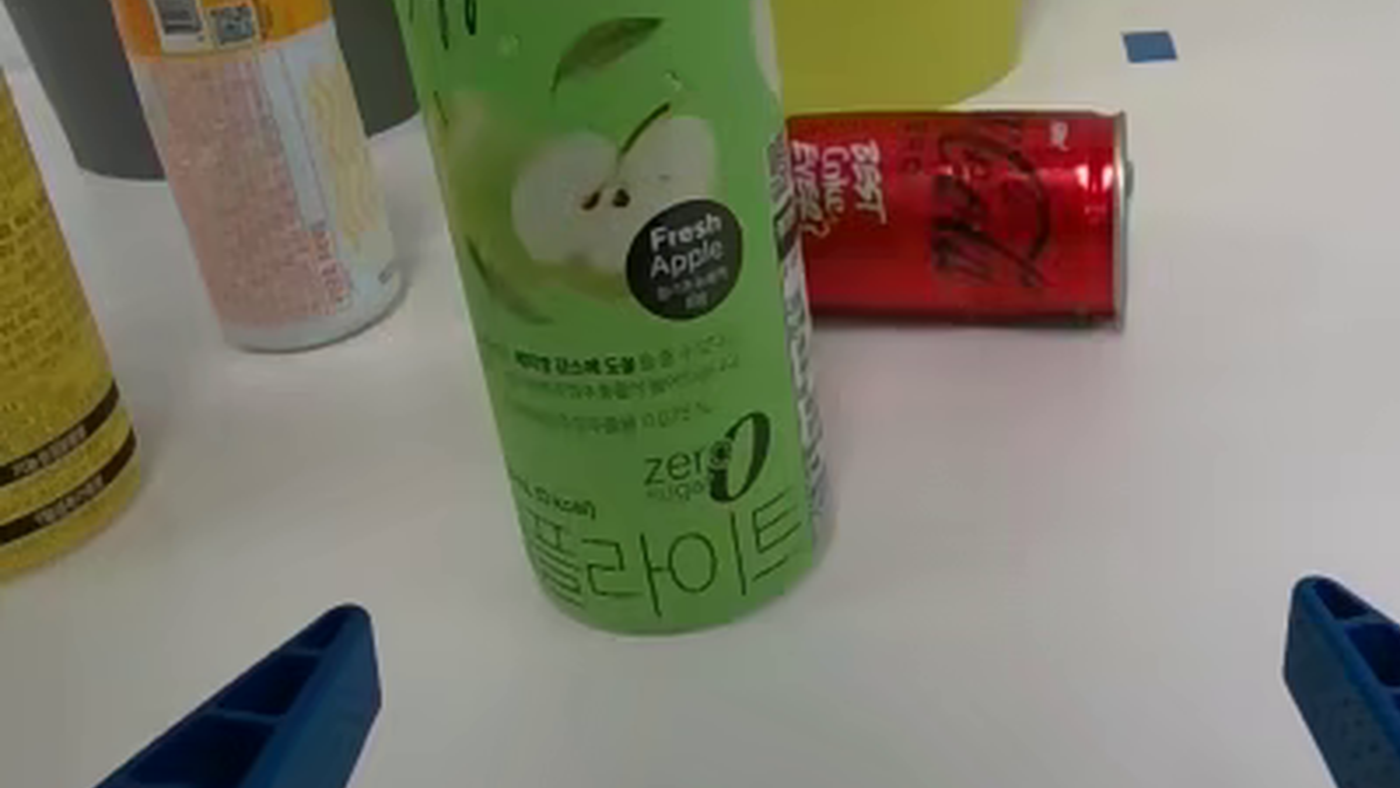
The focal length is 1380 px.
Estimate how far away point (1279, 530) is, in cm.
27.9
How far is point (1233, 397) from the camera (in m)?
0.324
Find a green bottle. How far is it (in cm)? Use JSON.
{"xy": [596, 131], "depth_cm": 21.9}
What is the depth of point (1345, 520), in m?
0.280
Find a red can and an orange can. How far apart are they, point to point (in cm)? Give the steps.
Red can: pixel (953, 218), depth: about 34.2 cm
Orange can: pixel (243, 92), depth: about 35.5 cm
Offset across the image: about 18.6 cm
Depth offset = 35.5 - 34.2 = 1.3 cm
Distance = sqrt(offset across the image^2 + depth offset^2) = sqrt(18.6^2 + 1.3^2) = 18.6 cm
